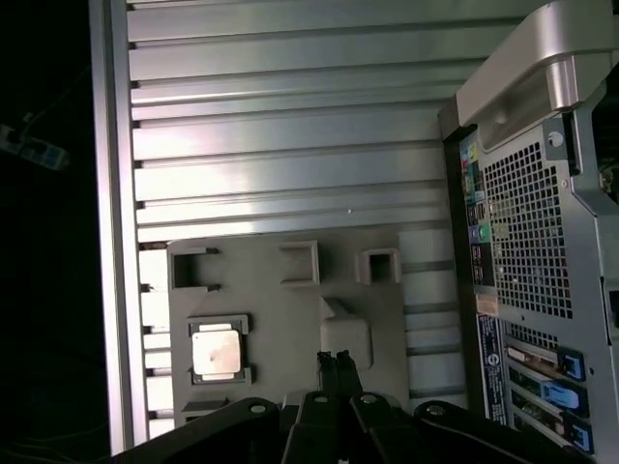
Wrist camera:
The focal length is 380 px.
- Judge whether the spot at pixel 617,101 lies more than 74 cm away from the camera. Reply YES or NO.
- NO
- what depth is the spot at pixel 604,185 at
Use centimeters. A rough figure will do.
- 35 cm
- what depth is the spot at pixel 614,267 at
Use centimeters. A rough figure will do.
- 20 cm
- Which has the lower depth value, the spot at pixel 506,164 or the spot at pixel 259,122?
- The spot at pixel 506,164
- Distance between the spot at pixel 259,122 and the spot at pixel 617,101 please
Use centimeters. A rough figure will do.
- 33 cm
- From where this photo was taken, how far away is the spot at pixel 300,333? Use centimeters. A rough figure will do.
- 36 cm
